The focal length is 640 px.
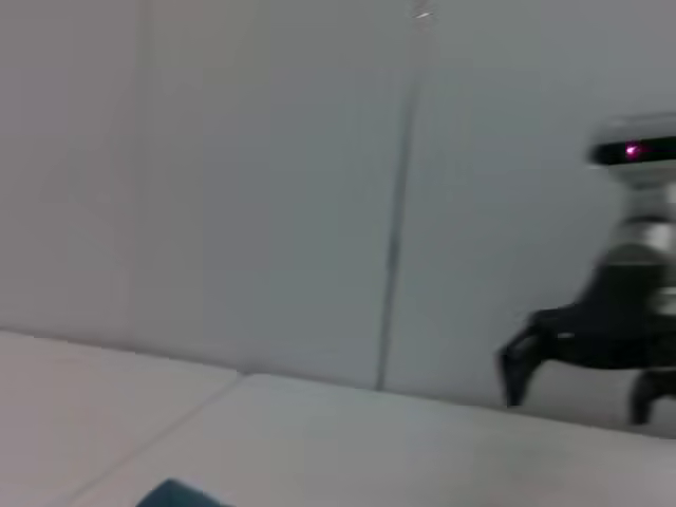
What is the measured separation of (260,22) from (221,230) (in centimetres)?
28.3

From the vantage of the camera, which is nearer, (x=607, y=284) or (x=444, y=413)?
(x=607, y=284)

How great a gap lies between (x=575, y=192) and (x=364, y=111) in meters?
0.272

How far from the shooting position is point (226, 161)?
886 mm

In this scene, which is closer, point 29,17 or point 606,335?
point 606,335

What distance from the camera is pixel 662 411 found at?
77.3 centimetres

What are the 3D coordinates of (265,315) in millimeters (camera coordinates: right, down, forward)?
(-92, 81, 906)

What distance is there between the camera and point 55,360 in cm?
91.2

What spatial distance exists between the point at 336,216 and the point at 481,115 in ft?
0.724

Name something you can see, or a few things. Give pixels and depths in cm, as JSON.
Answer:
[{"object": "pale grey panelled wall", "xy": [264, 180], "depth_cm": 87.3}]

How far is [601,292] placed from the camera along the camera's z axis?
0.457 m

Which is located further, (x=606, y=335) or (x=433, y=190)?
(x=433, y=190)

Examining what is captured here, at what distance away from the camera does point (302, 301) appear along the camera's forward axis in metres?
0.885

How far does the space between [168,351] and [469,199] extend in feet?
1.621

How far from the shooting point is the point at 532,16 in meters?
0.739

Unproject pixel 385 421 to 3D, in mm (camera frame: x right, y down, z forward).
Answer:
(64, 196, 766)

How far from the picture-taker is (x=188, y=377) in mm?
878

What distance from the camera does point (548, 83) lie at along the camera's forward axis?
74.5 cm
